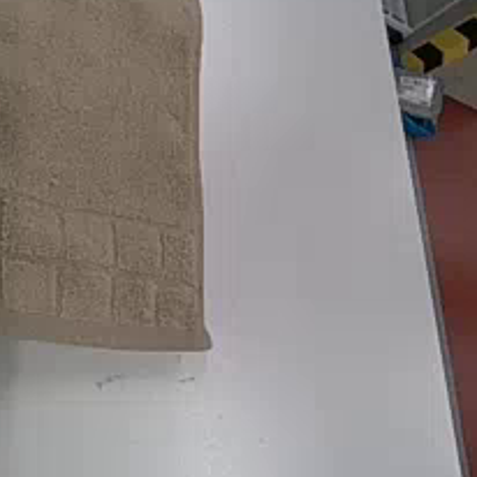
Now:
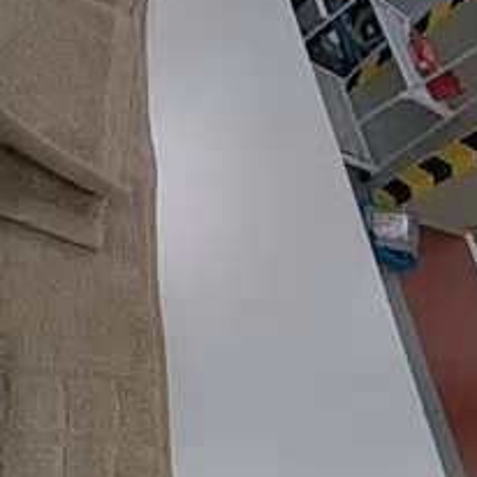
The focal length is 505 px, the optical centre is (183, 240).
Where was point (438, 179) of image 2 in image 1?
[474, 44]
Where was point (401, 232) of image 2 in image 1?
[425, 98]
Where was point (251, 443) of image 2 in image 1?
[249, 130]
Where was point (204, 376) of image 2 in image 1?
[215, 68]
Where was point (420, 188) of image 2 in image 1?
[452, 54]
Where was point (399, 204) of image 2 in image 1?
[427, 71]
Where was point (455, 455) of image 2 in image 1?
[439, 313]
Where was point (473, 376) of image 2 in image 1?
[471, 248]
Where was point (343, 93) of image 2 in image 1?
out of view
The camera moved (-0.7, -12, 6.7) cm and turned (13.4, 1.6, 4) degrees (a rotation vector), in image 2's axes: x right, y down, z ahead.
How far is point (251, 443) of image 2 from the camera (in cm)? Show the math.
Match in image 1: (249, 130)
Lens distortion: small
With the camera's turn undone = (249, 130) rotated by (-13.4, -1.6, -4) degrees = (230, 246)
Parallax in y = 246 - 443 = -197 px
Pixels from centre = 246 - 240 = 6 px
Depth = (focal length * move down - pixels from centre * move ahead) / parallax = (505 * (-12) - 6 * 6.7) / (-197) = (-6060 - 40.2) / (-197) = -6100.2 / (-197) = 31.0 cm
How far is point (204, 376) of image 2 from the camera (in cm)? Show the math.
Match in image 1: (215, 68)
Lens distortion: small
With the camera's turn undone = (215, 68) rotated by (-13.4, -1.6, -4) degrees = (192, 191)
Parallax in y = 191 - 376 = -185 px
Pixels from centre = 191 - 240 = -49 px
Depth = (focal length * move down - pixels from centre * move ahead) / parallax = (505 * (-12) - (-49) * 6.7) / (-185) = (-6060 - (-328.3)) / (-185) = -5731.7 / (-185) = 31.0 cm
